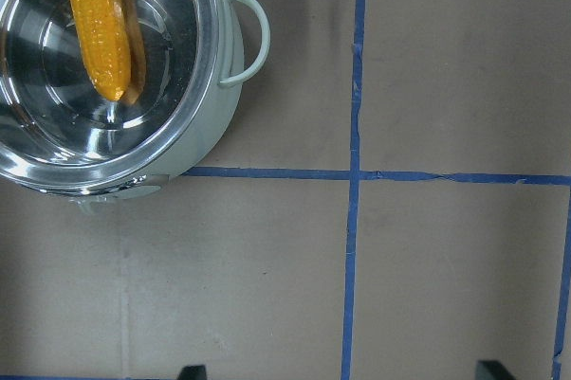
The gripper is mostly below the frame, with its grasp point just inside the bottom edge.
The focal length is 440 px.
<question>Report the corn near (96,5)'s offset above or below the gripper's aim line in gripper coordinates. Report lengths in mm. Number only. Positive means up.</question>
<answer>212</answer>
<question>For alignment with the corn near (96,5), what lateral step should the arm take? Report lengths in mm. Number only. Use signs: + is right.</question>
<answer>-186</answer>
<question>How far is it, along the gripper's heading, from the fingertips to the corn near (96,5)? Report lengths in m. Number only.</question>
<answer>0.222</answer>
